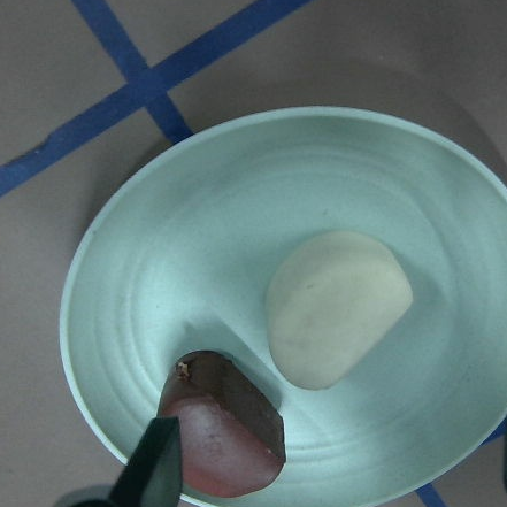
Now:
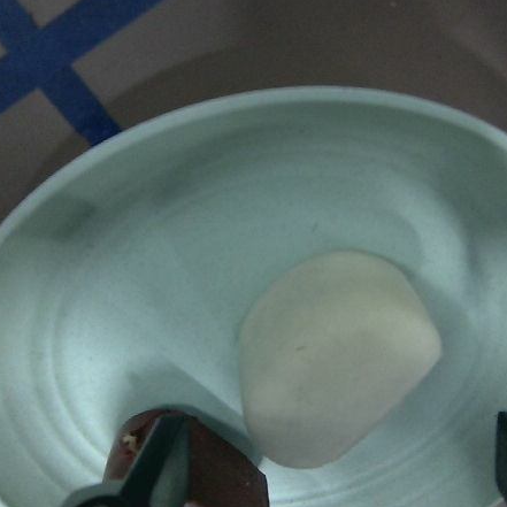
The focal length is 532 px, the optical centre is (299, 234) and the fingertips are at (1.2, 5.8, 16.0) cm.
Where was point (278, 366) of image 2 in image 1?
[294, 299]
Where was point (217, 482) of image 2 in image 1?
[245, 405]
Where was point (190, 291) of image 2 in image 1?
[233, 257]
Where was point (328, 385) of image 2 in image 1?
[330, 316]
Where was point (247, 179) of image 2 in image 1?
[279, 174]
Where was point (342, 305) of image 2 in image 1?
[340, 259]
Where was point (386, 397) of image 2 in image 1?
[371, 328]
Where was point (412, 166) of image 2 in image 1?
[394, 169]
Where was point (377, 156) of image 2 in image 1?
[370, 161]
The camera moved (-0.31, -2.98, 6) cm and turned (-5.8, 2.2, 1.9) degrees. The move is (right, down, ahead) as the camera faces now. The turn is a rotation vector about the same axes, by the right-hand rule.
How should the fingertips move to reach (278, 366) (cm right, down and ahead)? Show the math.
In image 1: (294, 299)
Lens distortion: small
Without the rotation = (294, 299) rotated by (5.8, -2.2, -1.9) degrees = (275, 245)
Shift in y = 245 - 366 = -121 px
Pixels from centre = 245 - 234 = 11 px
Depth = (focal length × move down - pixels from centre × move ahead) / shift = (532 × (-2.98) - 11 × 6) / (-121) = (-1585.36 - 66) / (-121) = -1651.36 / (-121) = 13.6 cm
Right of the camera = (x - centre x) × depth / focal length = (278 - 299) × 13.6 / 532 = -0.5 cm
Down from the camera = (y - centre y) × depth / focal length = (366 - 234) × 13.6 / 532 = 3.4 cm
Offset = (right, down, depth) - fingertips = (-0.5, 3.4, 13.6) - (1.2, 5.8, 16.0) = (-1.7, -2.4, -2.4) cm
Would the fingertips close on that exact spot? no
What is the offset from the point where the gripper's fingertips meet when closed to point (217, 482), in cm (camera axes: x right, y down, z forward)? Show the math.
In image 1: (245, 405)
Lens distortion: small
Without the rotation = (245, 405) rotated by (5.8, -2.2, -1.9) degrees = (231, 350)
Shift in y = 350 - 482 = -132 px
Pixels from centre = 350 - 234 = 116 px
Depth = (focal length × move down - pixels from centre × move ahead) / shift = (532 × (-2.98) - 116 × 6) / (-132) = (-1585.36 - 696) / (-132) = -2281.36 / (-132) = 17.3 cm
Right of the camera = (x - centre x) × depth / focal length = (217 - 299) × 17.3 / 532 = -2.7 cm
Down from the camera = (y - centre y) × depth / focal length = (482 - 234) × 17.3 / 532 = 8.1 cm
Offset = (right, down, depth) - fingertips = (-2.7, 8.1, 17.3) - (1.2, 5.8, 16.0) = (-3.9, 2.3, 1.3) cm
Would the fingertips close on that exact spot? no
